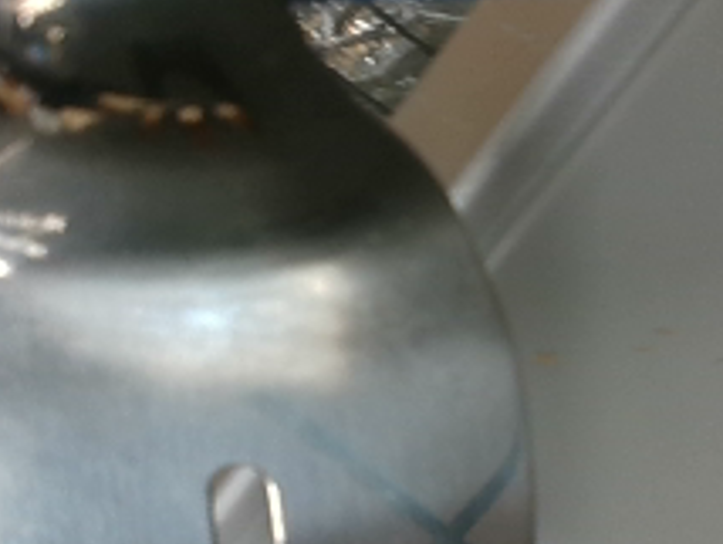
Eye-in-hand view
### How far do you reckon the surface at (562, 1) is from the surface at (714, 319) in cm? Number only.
5.3

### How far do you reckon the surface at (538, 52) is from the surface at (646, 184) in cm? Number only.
2.4

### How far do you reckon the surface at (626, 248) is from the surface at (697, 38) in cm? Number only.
3.0

